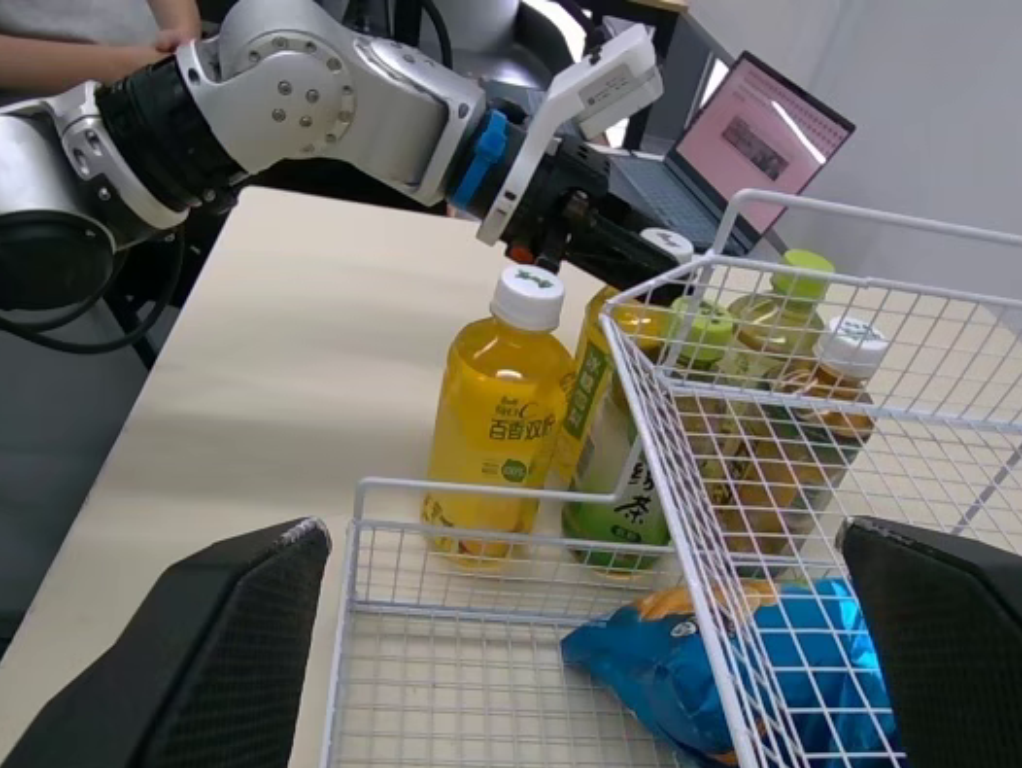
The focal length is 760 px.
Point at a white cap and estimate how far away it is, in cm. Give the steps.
Location: (525, 300)
Opposite edges: (496, 287), (560, 308)
Span in the image = sqrt((560 - 496)**2 + (308 - 287)**2) = 67 px
Physical span ~ 2.8 cm
Depth = focal length * physical span / span in the image = 760 * 2.8 / 67 = 31.8 cm
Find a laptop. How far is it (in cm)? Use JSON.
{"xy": [764, 135], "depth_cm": 109.7}
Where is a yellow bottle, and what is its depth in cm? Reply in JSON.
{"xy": [510, 370], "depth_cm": 32.4}
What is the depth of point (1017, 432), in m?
0.316
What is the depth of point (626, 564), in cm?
39.3
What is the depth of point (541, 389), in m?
0.329
